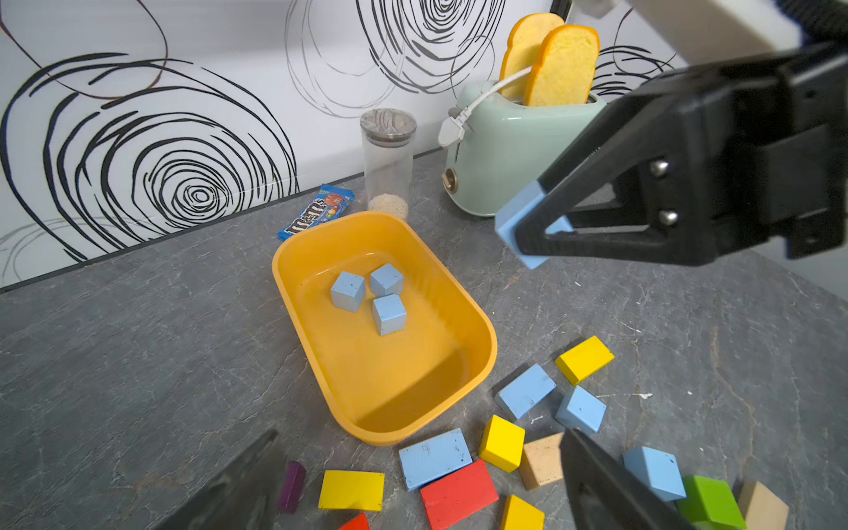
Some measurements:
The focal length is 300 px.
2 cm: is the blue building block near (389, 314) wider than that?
Yes
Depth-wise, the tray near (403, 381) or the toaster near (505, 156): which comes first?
The tray is closer to the camera.
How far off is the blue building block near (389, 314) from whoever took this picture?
Maybe 327 mm.
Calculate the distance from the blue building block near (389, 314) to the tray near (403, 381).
That's roughly 68 mm.
